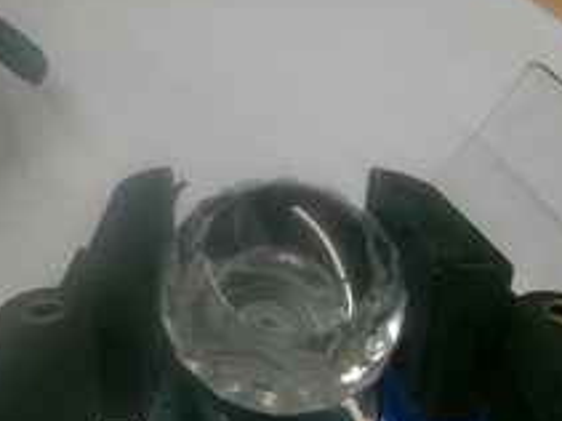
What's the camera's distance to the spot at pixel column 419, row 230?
8.6 cm
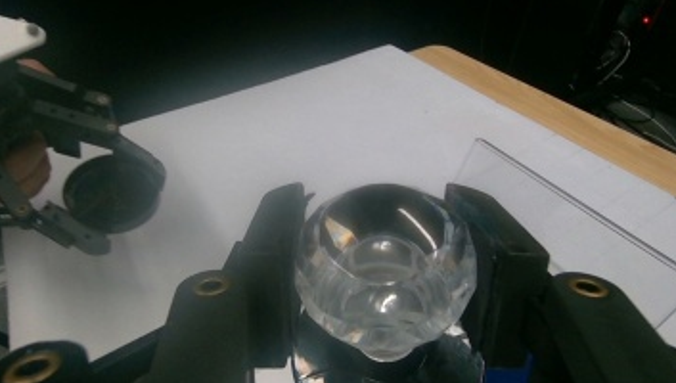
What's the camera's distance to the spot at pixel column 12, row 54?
23.7 cm
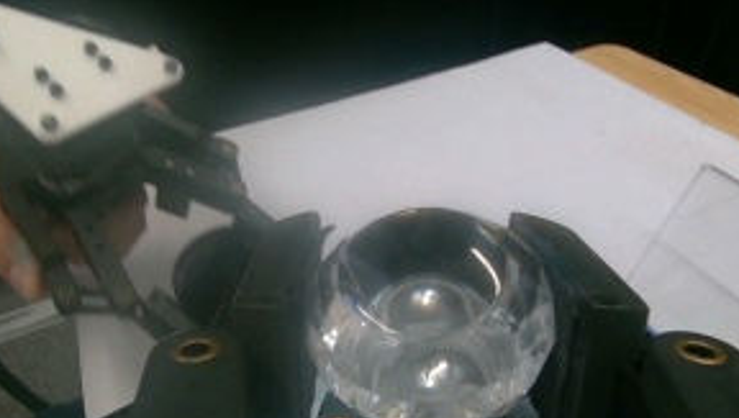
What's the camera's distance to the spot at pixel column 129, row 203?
26.3 cm
